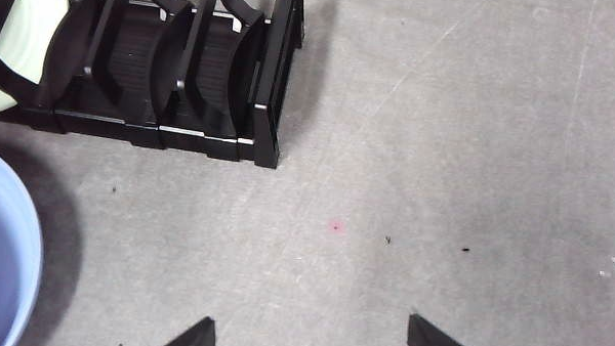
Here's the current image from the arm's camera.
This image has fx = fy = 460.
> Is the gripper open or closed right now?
Open
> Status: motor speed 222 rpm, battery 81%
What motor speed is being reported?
222 rpm
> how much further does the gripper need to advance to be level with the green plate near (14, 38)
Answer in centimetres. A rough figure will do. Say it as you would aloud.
twenty-four centimetres
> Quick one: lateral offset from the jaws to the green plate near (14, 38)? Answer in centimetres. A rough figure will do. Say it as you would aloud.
left: twenty-one centimetres
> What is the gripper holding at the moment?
Nothing
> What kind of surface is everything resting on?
A plain grey, concrete-like surface
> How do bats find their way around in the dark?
Many bats use echolocation, making high-pitched calls and listening for the echoes.
